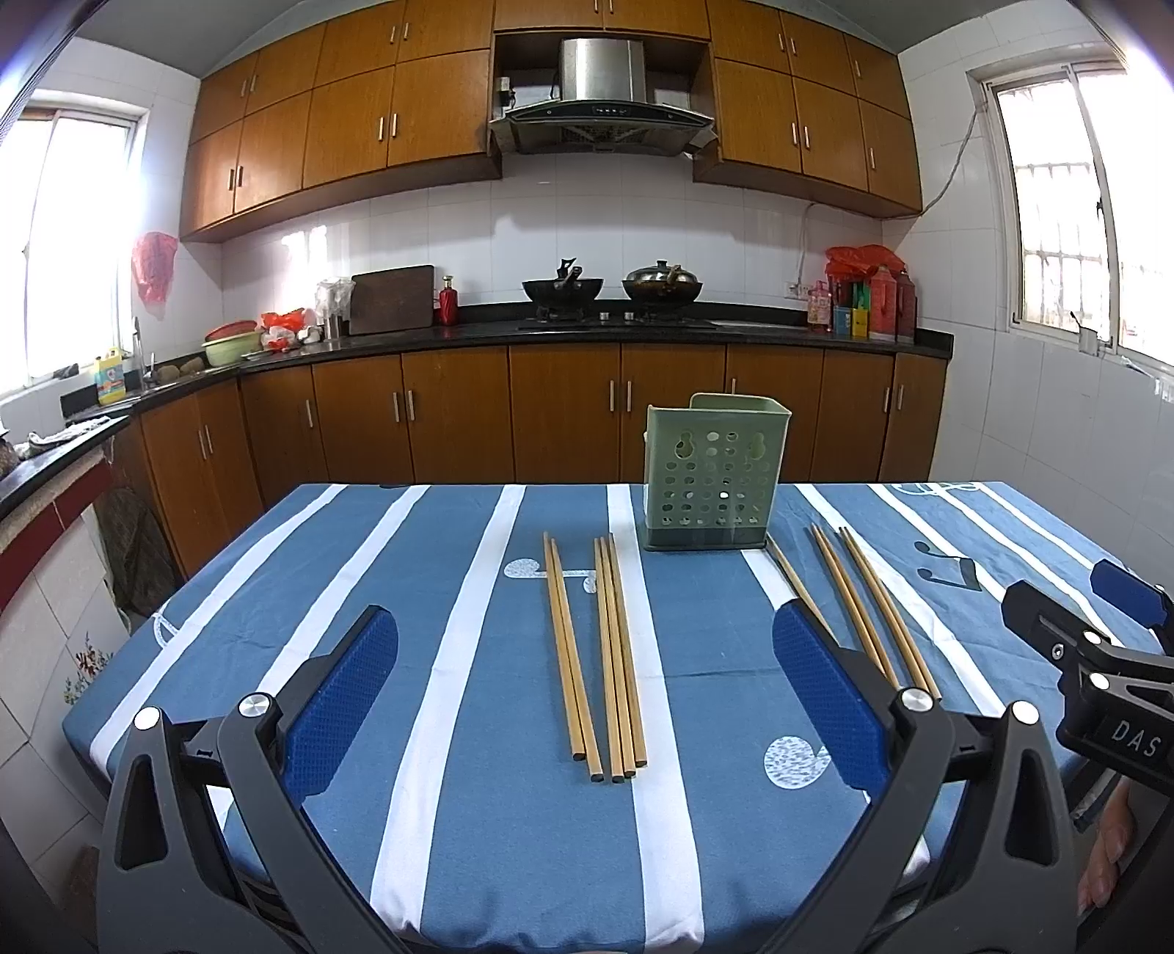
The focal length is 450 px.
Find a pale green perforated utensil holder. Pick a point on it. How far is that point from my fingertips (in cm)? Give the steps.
Where the fingertips would meet: pixel (584, 594), depth ≈ 13.1 cm
Pale green perforated utensil holder: pixel (715, 452), depth ≈ 39.9 cm
Forward = object depth - fingertip depth = 39.9 - 13.1 = 26.8 cm
Right of the fingertips ≈ 11.8 cm
Down from the fingertips ≈ -5.7 cm
Total distance = √(forward² + right² + down²) = √(26.8² + 11.8² + (-5.7)²) = 29.8 cm
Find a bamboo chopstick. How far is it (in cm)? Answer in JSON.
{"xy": [601, 591], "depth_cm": 37.0}
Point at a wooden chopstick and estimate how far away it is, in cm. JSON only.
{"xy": [560, 581], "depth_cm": 38.4}
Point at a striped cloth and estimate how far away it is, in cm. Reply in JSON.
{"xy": [458, 809], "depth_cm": 18.3}
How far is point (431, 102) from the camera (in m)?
1.241
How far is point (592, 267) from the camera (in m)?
1.888
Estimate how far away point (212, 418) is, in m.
1.248
